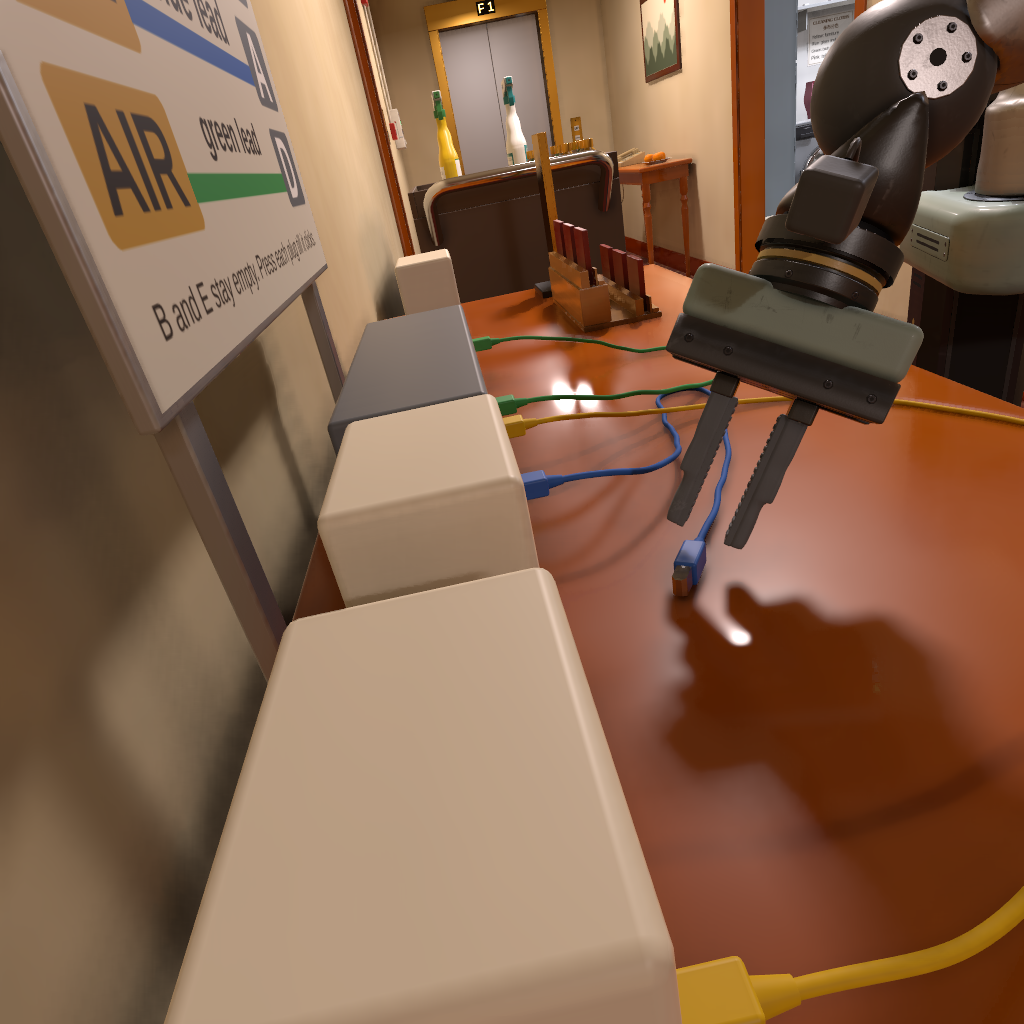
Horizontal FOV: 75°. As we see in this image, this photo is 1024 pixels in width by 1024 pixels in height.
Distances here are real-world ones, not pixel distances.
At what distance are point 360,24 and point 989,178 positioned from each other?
3.612m

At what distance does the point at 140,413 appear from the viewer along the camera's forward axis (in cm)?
21.4

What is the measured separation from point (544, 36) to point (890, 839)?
7.189 meters

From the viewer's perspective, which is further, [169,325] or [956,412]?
[956,412]

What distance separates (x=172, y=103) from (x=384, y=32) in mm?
6893

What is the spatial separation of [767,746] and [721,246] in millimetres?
4775

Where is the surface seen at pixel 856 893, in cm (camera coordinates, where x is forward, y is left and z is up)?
(21.8, -11.2, -12.4)

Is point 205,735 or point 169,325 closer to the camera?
point 169,325

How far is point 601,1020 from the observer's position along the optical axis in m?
0.075

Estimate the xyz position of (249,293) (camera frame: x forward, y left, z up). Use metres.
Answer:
(0.345, 0.135, 0.112)

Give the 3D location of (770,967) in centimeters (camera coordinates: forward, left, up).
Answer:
(20.4, -7.9, -13.8)

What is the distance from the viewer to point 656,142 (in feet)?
17.297

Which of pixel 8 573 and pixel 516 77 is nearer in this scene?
pixel 8 573

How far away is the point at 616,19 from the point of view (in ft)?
18.336

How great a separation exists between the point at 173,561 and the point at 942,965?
330 mm

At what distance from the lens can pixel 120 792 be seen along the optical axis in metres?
0.253

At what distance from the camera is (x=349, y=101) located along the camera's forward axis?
188.5 cm

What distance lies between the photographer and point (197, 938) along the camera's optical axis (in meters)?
0.085

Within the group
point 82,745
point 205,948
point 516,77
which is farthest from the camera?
point 516,77

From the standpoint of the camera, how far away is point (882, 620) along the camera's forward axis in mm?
327

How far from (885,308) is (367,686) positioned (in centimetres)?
337.4

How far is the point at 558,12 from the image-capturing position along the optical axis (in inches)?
232.83

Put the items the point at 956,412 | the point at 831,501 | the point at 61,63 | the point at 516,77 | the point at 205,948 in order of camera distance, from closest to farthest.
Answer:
the point at 205,948
the point at 61,63
the point at 831,501
the point at 956,412
the point at 516,77
